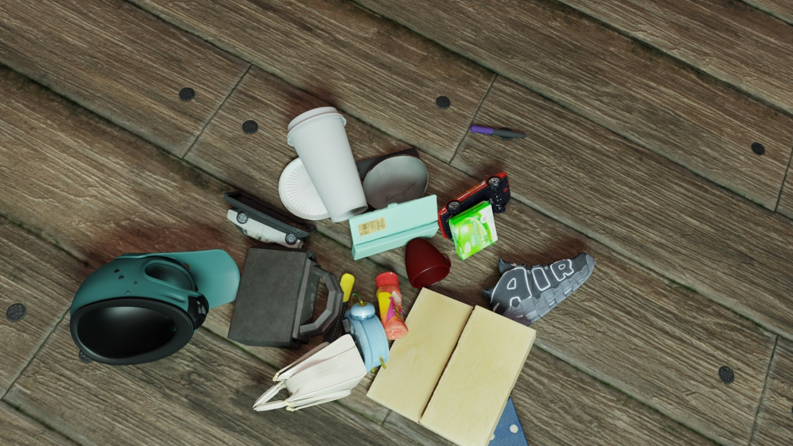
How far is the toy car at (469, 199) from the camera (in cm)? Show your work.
Edge pixels: (438, 223), (509, 187)
Actual size ≈ 17.5 cm
Size in the image = √((509 − 438)² + (223 − 187)²) = 80 px
Focal length ≈ 570 px
Distance from the camera = focal length × actual size / size in the image = 570 × 17.5 / 80 = 124.7 cm
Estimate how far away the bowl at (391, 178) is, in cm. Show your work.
Edge pixels: (363, 188), (427, 171)
Actual size ≈ 14.4 cm
Size in the image = √((427 − 363)² + (188 − 171)²) = 66 px
Distance from the camera = focal length × actual size / size in the image = 570 × 14.4 / 66 = 124.4 cm
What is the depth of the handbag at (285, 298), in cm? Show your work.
Edge pixels: (235, 297), (342, 297)
Actual size ≈ 21.0 cm
Size in the image = 342 − 235 = 107 px
Distance from the camera = focal length × actual size / size in the image = 570 × 21.0 / 107 = 111.9 cm
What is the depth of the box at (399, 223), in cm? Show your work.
Edge pixels: (351, 238), (437, 211)
Actual size ≈ 18.6 cm
Size in the image = √((437 − 351)² + (238 − 211)²) = 90 px
Distance from the camera = focal length × actual size / size in the image = 570 × 18.6 / 90 = 117.8 cm
